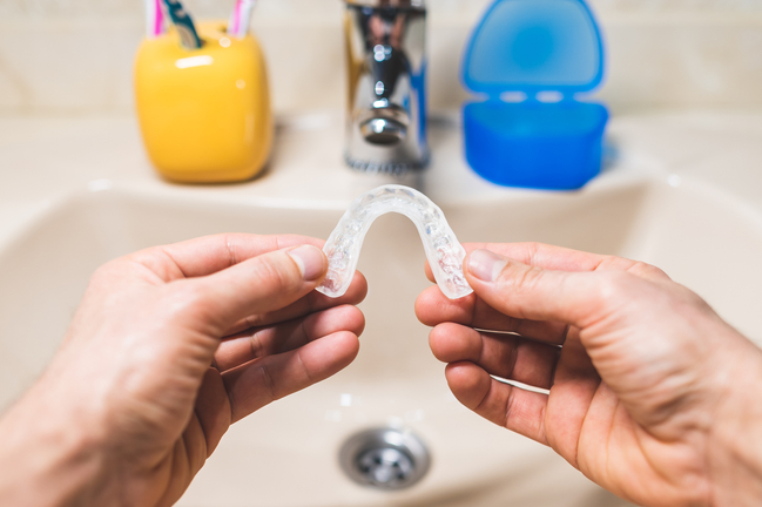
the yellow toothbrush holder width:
9 centimetres.
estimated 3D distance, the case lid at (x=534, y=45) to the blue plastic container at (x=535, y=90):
3 centimetres.
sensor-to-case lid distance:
52 centimetres.
